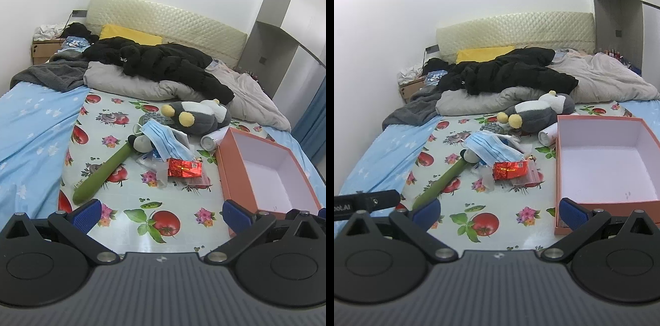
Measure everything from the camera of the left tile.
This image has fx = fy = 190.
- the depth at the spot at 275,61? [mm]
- 1794 mm
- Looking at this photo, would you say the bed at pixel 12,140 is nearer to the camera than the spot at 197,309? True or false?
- False
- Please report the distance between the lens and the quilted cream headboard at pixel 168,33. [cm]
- 169.1 cm
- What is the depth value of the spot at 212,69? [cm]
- 122.1 cm
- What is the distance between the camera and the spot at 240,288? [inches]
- 1.7 in
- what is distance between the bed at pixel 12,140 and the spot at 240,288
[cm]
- 64.5 cm
